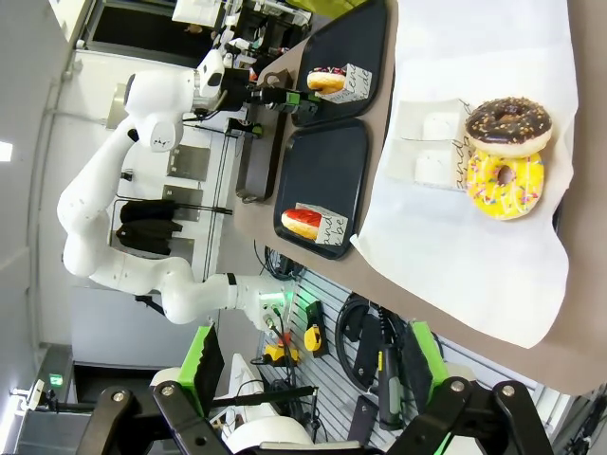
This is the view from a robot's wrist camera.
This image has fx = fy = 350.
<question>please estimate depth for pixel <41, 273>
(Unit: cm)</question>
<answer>268.6</answer>
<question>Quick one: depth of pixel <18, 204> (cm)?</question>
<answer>215.2</answer>
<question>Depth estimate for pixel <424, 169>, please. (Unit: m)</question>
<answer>0.413</answer>
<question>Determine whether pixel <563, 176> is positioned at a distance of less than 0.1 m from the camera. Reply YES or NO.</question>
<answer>NO</answer>
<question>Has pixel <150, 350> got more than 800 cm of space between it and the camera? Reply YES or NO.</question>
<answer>NO</answer>
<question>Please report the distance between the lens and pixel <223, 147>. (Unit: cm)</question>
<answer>310.9</answer>
